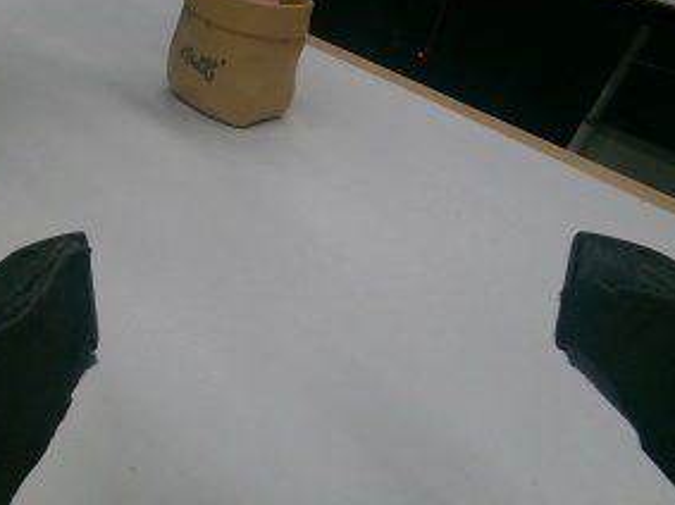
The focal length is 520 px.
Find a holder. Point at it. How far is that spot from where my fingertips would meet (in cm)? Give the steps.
Where the fingertips would meet: at (324, 249), depth ≈ 11.2 cm
Holder: at (239, 34), depth ≈ 29.5 cm
Ahead = object depth - fingertip depth = 29.5 - 11.2 = 18.3 cm
Right of the fingertips ≈ -3.3 cm
Down from the fingertips ≈ -11.2 cm
Total distance = √(ahead² + right² + down²) = √(18.3² + (-3.3)² + (-11.2)²) = 21.7 cm
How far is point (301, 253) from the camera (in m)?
0.234
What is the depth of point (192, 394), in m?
0.163
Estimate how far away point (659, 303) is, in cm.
6.6
